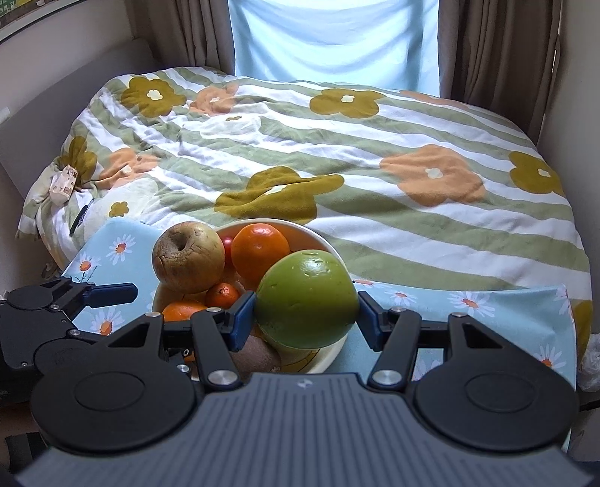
Would the big green fruit at [307, 300] be too wide to fit between fingers spread 3cm apart?
=> Yes
is the orange at [259, 244] down or up from the bowl at [296, 360] in the frame
=> Up
Depth relative to the camera, the bowl at [296, 360] vs the big green fruit at [307, 300]: closer or farther?
=> Farther
camera frame: the location of the orange at [259, 244] relative to the big green fruit at [307, 300], as left/right, up/down, forward/back distances?
=> 4.4cm to the left, 1.6cm up, 15.2cm forward
